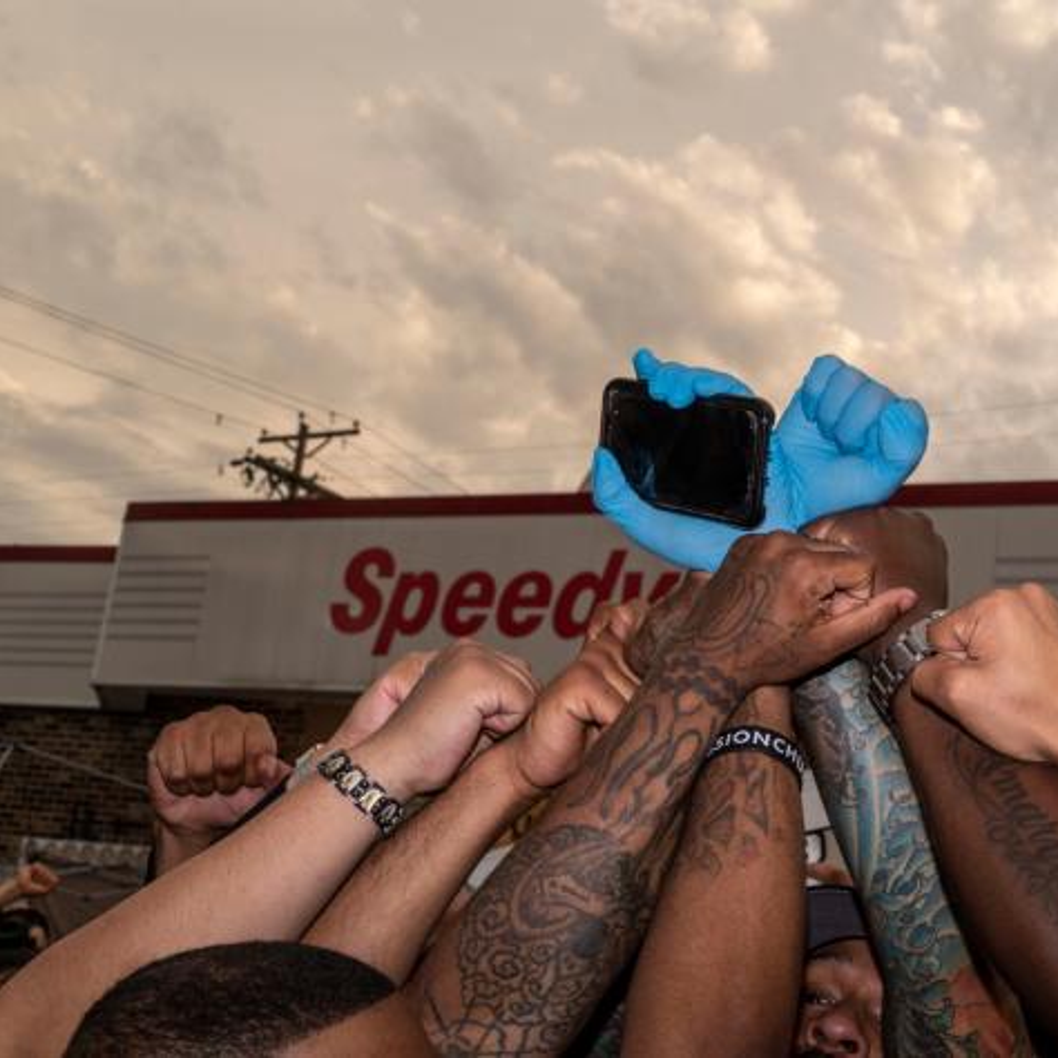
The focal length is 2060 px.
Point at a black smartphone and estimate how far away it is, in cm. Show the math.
Pixel: (690, 451)
Edge pixels: (601, 414), (764, 483)
Span in pixels = √((764 − 601)² + (483 − 414)²) = 177 px
Physical span ≈ 10.5 cm
Distance = focal length × physical span ÷ span in pixels = 2060 × 10.5 ÷ 177 = 122.2 cm
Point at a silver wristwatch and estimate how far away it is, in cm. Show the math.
Pixel: (900, 664)
Edge pixels: (876, 710), (936, 610)
Span in pixels = √((936 − 876)² + (710 − 610)²) = 117 px
Physical span ≈ 6.3 cm
Distance = focal length × physical span ÷ span in pixels = 2060 × 6.3 ÷ 117 = 110.9 cm
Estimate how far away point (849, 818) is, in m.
1.146
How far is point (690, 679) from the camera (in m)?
1.065
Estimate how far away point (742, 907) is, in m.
1.048
